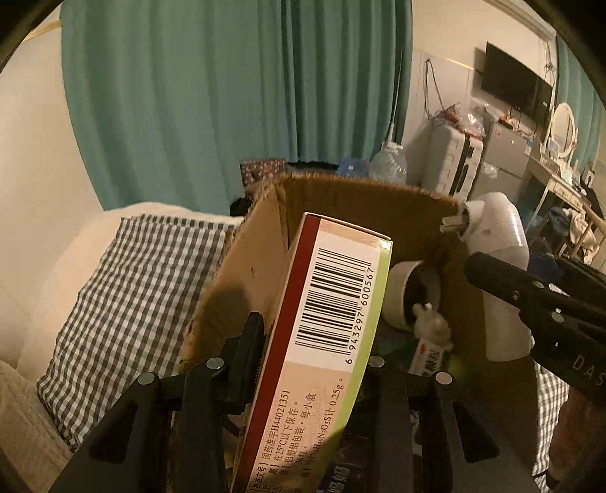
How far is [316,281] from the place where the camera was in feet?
0.25

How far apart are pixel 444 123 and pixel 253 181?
52.71 inches

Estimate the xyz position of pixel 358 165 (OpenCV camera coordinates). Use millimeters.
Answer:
(434, -630, 1430)

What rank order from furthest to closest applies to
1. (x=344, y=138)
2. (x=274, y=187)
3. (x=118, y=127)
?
(x=344, y=138) → (x=118, y=127) → (x=274, y=187)

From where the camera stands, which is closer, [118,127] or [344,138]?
[118,127]

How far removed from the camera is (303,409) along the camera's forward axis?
2.53 inches

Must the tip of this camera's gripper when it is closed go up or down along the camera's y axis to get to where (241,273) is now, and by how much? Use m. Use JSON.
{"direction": "up", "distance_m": 0.025}

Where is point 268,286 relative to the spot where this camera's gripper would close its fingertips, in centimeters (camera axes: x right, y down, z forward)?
(-2.4, -0.9, 9.8)

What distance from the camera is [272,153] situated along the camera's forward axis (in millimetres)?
1621

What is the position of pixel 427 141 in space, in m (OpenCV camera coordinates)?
(1.019, -0.898, 1.395)

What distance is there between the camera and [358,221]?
0.23m

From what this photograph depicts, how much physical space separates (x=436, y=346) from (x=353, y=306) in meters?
0.14

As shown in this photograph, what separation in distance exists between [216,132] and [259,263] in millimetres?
1007

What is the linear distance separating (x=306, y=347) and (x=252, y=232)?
4.95 inches

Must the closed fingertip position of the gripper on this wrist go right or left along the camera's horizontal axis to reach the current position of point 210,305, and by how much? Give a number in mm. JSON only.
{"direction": "left", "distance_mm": 50}

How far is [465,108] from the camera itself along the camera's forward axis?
1.00 m

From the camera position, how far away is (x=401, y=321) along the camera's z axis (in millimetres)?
214

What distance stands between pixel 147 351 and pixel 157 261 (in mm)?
150

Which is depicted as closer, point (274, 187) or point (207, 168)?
point (274, 187)

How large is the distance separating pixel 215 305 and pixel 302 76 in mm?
1846

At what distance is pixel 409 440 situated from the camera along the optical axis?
4.2 cm

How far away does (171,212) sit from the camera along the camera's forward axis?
0.40m

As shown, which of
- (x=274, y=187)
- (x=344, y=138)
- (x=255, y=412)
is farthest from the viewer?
(x=344, y=138)

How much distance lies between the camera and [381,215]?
0.22 m

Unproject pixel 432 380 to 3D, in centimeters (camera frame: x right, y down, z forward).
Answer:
(5.0, 4.4, 6.5)

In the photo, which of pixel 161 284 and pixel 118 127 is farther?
pixel 118 127

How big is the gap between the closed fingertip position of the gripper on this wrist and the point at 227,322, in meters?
0.05
